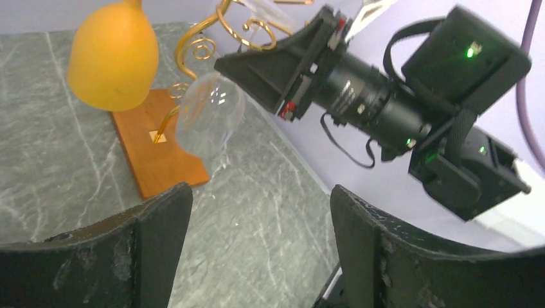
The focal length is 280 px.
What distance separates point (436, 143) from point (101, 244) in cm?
25.4

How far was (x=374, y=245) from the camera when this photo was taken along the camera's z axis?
8.5 cm

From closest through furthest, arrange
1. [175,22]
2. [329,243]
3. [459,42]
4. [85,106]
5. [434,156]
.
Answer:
1. [459,42]
2. [434,156]
3. [85,106]
4. [329,243]
5. [175,22]

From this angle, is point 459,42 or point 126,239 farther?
point 459,42

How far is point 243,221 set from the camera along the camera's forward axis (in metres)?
0.53

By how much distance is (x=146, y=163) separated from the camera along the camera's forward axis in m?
0.46

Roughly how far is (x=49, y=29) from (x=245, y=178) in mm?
456

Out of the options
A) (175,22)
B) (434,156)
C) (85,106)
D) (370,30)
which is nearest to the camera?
(434,156)

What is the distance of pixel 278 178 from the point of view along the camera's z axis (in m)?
0.64

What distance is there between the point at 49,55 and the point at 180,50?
0.32 metres

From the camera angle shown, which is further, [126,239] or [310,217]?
[310,217]

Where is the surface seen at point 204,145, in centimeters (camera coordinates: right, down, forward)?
(-7.8, -1.1, 32.1)

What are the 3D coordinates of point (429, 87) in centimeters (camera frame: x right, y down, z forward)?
(12.8, -5.5, 22.4)

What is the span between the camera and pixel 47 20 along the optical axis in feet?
1.61

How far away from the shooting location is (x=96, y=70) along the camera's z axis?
26.8 cm

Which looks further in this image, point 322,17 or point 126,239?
point 322,17

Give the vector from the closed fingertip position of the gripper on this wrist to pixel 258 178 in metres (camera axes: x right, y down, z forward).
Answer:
(-0.022, 0.033, 0.456)

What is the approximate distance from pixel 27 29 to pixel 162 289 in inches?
23.48

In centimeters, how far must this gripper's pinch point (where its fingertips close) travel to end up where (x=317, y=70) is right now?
13.2

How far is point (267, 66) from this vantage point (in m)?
0.26

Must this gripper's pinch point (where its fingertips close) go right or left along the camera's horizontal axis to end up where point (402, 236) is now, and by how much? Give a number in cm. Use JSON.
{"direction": "right", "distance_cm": 4.4}

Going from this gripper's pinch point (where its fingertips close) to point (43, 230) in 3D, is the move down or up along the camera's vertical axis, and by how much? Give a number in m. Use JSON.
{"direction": "down", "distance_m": 0.081}

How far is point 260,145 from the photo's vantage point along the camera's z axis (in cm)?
66.0

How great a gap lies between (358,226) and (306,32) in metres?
0.18

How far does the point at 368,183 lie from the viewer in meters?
0.69

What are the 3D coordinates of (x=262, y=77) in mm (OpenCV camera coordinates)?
(-9, -75, 264)

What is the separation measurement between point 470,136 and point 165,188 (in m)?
0.42
